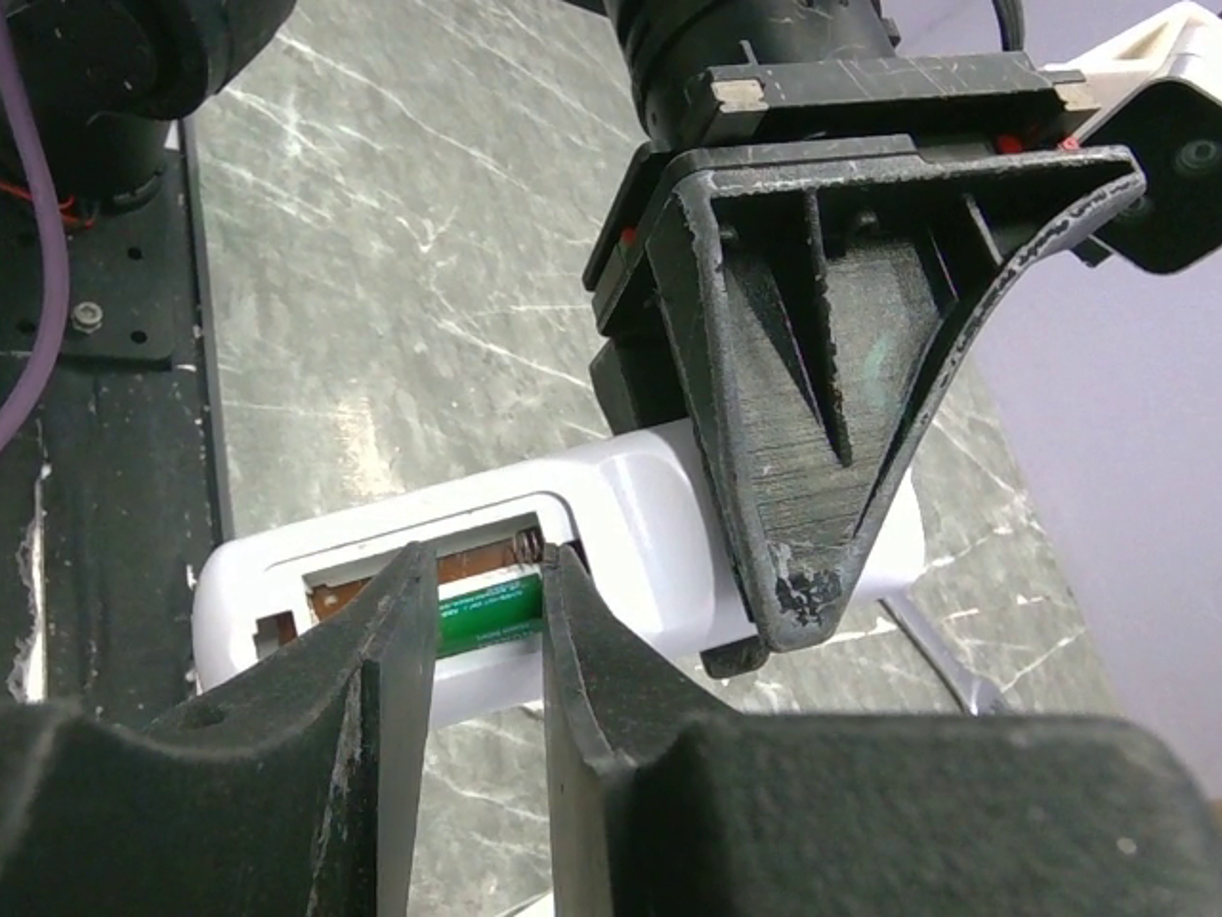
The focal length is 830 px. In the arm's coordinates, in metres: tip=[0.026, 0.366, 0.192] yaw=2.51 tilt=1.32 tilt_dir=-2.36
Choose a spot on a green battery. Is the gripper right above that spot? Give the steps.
Green battery: at (489, 606)
Spot straight below the gripper: (463, 567)
Gap right in the picture ≈ 0.003 m
Gap up in the picture ≈ -0.008 m
Picture right, in the arm's axes = (cos(yaw), sin(yaw)) = (cos(2.51), sin(2.51)) = (-0.807, 0.590)
Picture up, in the arm's axes = (-sin(yaw), cos(yaw)) = (-0.590, -0.807)
Move = gap right · picture right + gap up · picture up = 0.003 · (-0.807, 0.590) + (-0.008) · (-0.590, -0.807) = (0.002, 0.008) m
Goal = tip + move = (0.026, 0.366) + (0.002, 0.008) = (0.028, 0.374) m
Length of the move = √(0.002² + 0.008²) = 0.008 m
Lined up (within 0.02 m)? 0.008 < 0.02, so yes
